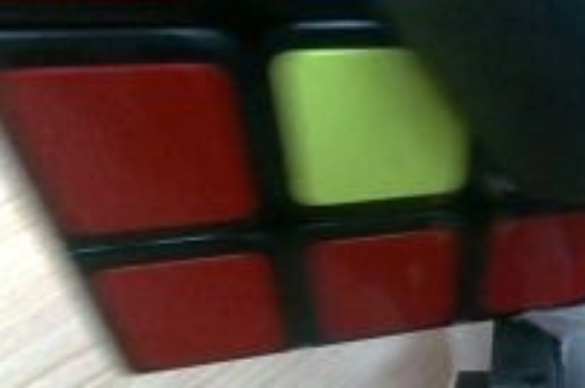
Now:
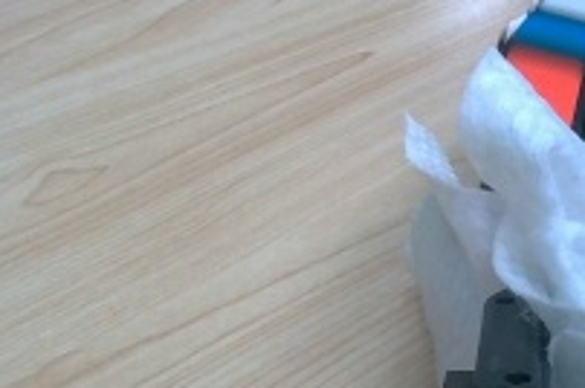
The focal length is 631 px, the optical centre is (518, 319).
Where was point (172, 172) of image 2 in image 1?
[9, 218]
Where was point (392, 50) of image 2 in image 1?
hidden
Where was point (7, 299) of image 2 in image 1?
out of view
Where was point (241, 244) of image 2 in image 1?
hidden
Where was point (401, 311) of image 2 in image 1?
hidden
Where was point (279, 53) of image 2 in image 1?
hidden
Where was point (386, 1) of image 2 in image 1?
hidden
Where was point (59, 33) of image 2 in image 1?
out of view
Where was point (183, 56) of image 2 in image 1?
hidden
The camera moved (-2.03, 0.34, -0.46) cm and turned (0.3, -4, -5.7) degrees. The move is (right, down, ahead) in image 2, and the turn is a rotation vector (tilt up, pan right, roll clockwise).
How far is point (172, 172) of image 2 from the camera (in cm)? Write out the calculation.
Match in image 1: (9, 218)
Lens distortion: too large to triangulate
Depth ≈ 17.6 cm
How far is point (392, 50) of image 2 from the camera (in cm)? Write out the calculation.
Match in image 1: hidden, so can't triangulate
Depth ≈ 22.0 cm
